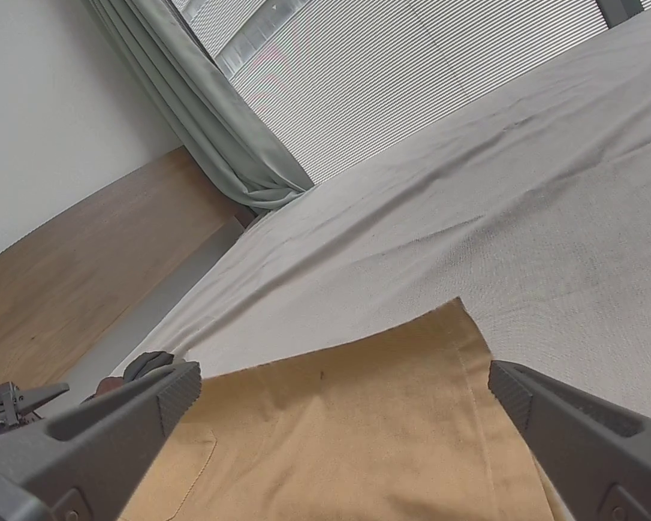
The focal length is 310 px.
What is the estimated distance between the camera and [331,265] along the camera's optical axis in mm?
482

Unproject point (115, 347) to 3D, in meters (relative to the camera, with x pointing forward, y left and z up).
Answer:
(0.868, 0.652, -0.289)

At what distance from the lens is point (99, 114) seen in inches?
39.68

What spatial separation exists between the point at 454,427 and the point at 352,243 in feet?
1.159

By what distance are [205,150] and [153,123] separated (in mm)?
308

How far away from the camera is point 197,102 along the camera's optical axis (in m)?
1.113

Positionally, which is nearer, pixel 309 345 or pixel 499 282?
pixel 499 282

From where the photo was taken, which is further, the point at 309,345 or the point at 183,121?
the point at 183,121

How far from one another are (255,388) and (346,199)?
1.814 feet

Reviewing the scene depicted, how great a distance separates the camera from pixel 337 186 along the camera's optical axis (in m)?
0.961

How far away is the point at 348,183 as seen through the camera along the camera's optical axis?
91.5cm

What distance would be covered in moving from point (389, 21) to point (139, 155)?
108.5 cm

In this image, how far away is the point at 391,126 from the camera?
1047 mm

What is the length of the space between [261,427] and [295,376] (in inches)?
2.26

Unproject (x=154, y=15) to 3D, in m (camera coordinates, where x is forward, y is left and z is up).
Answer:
(0.927, 0.725, 0.962)

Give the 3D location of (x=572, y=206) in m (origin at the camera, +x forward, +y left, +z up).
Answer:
(0.229, -0.224, 0.042)

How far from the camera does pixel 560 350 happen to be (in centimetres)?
15.7

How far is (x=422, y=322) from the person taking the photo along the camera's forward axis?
223 millimetres

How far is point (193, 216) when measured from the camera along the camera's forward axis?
120.0cm

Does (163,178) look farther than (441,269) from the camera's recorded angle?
Yes

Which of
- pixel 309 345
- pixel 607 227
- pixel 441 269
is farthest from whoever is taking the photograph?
pixel 309 345

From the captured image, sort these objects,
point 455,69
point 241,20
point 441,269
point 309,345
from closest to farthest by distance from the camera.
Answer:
point 441,269, point 309,345, point 455,69, point 241,20

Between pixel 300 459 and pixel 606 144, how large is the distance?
1.383ft
